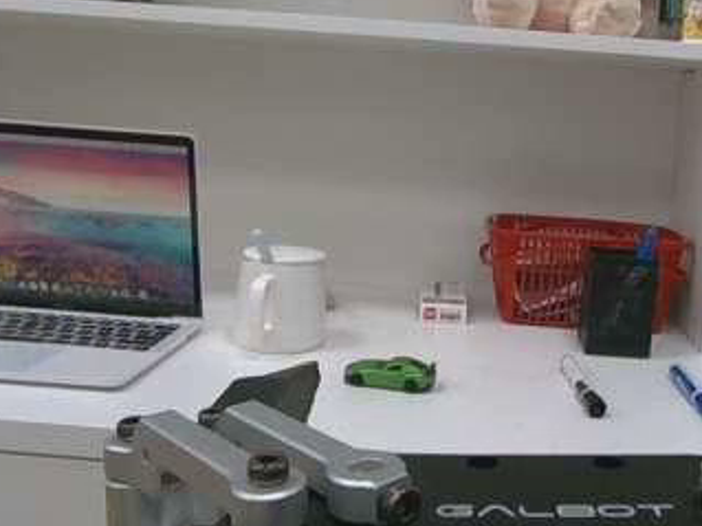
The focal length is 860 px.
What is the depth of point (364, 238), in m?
1.197
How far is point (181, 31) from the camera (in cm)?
113.1
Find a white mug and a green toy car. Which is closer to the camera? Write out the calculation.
White mug: pixel (280, 300), depth: about 84.2 cm
Green toy car: pixel (390, 375), depth: about 76.4 cm
Depths: 76.4 < 84.2
Answer: green toy car
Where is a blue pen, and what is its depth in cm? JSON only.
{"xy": [696, 395], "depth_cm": 78.8}
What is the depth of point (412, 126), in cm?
118.3
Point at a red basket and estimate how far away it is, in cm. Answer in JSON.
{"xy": [562, 265], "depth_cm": 102.0}
